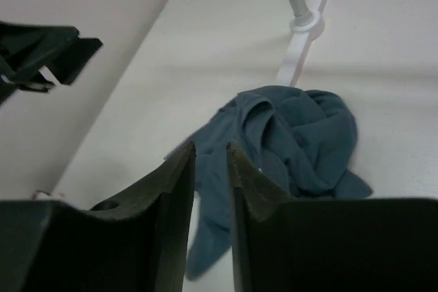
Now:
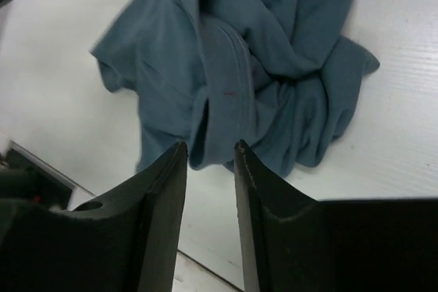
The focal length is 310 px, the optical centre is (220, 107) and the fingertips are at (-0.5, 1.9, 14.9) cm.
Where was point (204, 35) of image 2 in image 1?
[263, 160]
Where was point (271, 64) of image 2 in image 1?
[301, 182]
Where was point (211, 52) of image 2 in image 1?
[266, 171]
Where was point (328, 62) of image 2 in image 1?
[338, 185]
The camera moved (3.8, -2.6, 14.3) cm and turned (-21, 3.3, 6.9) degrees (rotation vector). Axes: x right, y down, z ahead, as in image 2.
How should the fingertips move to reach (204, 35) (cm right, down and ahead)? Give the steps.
In image 1: (263, 160)
Lens distortion: small
Without the rotation = (263, 160) rotated by (21, -3.3, -6.9) degrees = (244, 41)
Disparity in x = 244 − 204 = 40 px
Pixels from centre = 244 − 220 = 24 px
Depth = (focal length × move right − pixels from centre × move ahead) / disparity = (310 × 3.8 − 24 × 14.3) / 40 = (1178 − 343.2) / 40 = 834.8 / 40 = 20.9 cm
Right of the camera = (x − centre x) × depth / focal length = (204 − 220) × 20.9 / 310 = -1.1 cm
Down from the camera = (y − centre y) × depth / focal length = (35 − 107) × 20.9 / 310 = -4.9 cm
From the fingertips = (right, down, depth) − fingertips = (-1.1, -4.9, 20.9) − (-0.5, 1.9, 14.9) = (-0.6, -6.8, 6.0) cm
Between the fingers? no
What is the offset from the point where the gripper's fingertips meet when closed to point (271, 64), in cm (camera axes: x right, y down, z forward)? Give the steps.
In image 1: (301, 182)
Lens distortion: small, but the point shifts too little to triangulate reliably
Estimated depth ≈ 23.5 cm
Right of the camera = (x − centre x) × depth / focal length = (271 − 220) × 23.5 / 310 = 3.9 cm
Down from the camera = (y − centre y) × depth / focal length = (64 − 107) × 23.5 / 310 = -3.3 cm
From the fingertips = (right, down, depth) − fingertips = (3.9, -3.3, 23.5) − (-0.5, 1.9, 14.9) = (4.4, -5.2, 8.6) cm
Between the fingers? no
